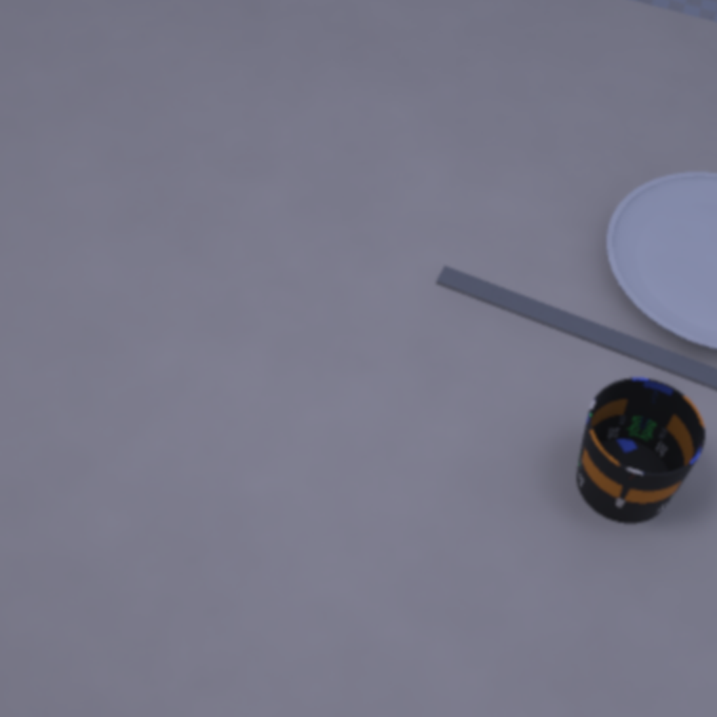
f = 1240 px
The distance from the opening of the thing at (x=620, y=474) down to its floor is 5.0 centimetres.
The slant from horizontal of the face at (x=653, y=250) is 0°.
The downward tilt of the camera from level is 52°.
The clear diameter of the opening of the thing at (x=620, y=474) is 5.8 centimetres.
